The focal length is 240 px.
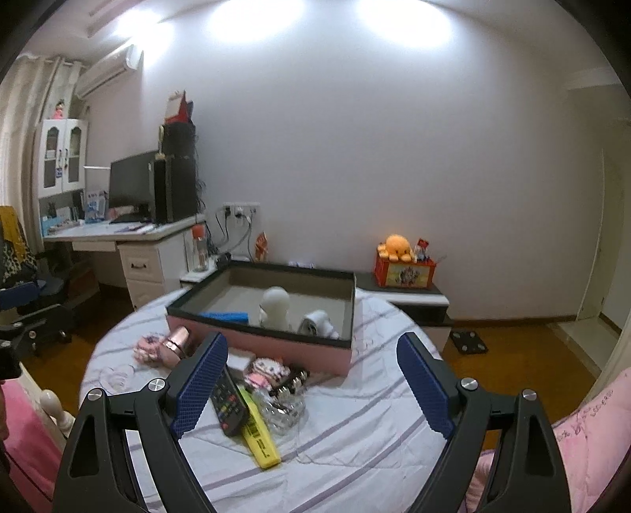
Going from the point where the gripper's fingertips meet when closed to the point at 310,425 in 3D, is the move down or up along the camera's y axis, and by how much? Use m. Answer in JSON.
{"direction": "down", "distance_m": 0.125}

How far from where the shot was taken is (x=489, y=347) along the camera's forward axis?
1.306 metres

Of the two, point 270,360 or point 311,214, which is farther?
point 311,214

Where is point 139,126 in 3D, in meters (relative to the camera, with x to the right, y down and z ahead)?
(-1.267, -1.063, 1.227)

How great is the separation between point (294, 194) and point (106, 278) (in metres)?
1.996

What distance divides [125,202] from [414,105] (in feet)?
6.389

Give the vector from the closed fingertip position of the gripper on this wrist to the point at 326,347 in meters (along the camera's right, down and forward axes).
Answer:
(0.018, 0.055, 0.152)

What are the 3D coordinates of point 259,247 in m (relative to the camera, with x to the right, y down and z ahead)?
(-0.294, -0.130, 1.373)

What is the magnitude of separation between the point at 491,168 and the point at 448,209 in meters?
0.465

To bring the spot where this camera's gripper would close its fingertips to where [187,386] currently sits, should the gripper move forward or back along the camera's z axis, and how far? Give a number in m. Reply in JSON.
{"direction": "back", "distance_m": 0.059}

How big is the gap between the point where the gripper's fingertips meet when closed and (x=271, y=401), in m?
0.153

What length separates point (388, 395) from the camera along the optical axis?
9.95 inches

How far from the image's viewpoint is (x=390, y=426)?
21.0cm

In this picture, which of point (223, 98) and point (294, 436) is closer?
point (294, 436)

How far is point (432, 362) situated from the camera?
0.082 metres

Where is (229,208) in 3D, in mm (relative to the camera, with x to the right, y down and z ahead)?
(-496, -378, 1404)

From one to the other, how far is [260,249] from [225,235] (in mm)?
283

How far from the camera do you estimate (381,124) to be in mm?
1168

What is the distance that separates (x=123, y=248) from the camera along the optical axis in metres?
0.969

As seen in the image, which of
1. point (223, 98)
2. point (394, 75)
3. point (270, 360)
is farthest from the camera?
point (223, 98)

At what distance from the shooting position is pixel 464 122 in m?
1.085

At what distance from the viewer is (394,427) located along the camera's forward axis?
0.683 ft

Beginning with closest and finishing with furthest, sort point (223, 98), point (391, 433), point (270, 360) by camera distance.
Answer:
point (391, 433) → point (270, 360) → point (223, 98)

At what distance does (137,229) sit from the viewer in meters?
1.009

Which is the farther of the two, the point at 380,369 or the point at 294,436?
the point at 380,369

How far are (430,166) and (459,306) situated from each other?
3.259 ft

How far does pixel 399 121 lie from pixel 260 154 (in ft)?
2.748
